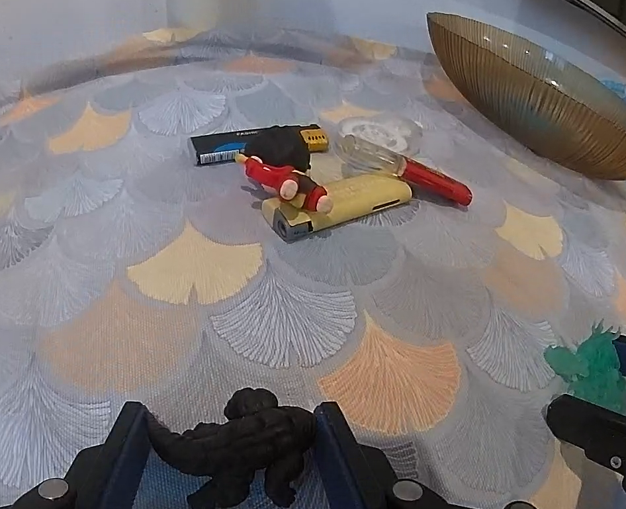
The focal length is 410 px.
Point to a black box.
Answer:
[226,147]

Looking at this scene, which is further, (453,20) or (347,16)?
(347,16)

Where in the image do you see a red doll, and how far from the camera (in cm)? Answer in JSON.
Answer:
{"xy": [286, 183], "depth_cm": 16.9}

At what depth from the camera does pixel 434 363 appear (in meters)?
0.146

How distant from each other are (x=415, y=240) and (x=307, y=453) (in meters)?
0.119

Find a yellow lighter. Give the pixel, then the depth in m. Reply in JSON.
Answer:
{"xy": [339, 203], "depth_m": 0.189}

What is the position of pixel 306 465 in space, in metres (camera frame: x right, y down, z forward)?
(0.000, 0.062, 0.110)

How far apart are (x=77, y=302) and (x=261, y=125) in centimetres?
16.4

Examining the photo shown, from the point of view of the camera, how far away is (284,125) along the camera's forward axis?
0.858 ft

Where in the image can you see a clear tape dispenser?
[375, 134]

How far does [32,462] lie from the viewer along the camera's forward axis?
0.300 feet

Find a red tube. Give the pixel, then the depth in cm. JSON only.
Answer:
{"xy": [438, 183], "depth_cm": 21.3}

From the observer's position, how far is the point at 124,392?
0.117 m

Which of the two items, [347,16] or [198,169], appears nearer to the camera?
[198,169]

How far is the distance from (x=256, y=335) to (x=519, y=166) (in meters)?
0.251

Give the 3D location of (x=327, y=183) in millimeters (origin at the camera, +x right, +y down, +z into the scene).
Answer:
(8, -35, 199)

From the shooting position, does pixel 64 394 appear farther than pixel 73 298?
No

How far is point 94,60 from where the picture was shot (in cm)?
26.4

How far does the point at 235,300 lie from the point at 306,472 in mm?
71

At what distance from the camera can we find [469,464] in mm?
118

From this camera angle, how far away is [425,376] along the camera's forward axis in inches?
5.57

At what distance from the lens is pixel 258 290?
0.158 m
